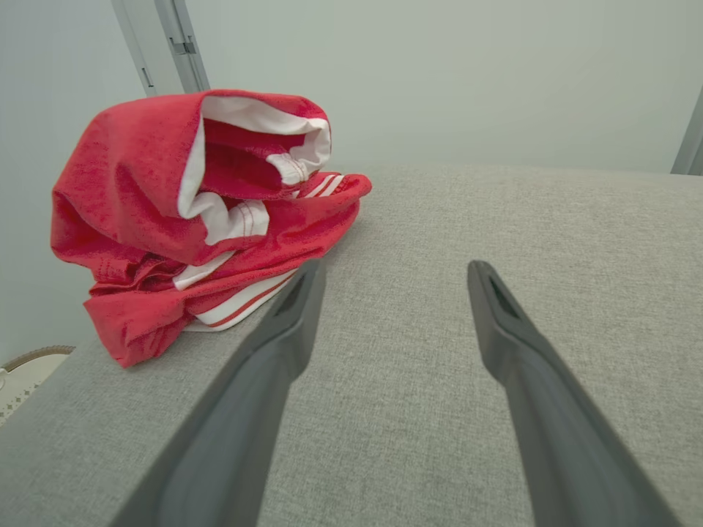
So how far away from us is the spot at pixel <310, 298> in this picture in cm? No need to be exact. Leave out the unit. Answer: 9
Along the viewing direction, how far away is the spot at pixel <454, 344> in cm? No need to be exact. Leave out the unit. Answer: 21
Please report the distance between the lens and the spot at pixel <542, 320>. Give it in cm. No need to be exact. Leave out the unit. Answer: 21
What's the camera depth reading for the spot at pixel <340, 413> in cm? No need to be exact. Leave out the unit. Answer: 19
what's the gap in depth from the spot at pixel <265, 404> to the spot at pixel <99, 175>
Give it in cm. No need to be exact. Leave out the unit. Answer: 14
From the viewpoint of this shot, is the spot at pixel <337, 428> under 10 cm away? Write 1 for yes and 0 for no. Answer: 0
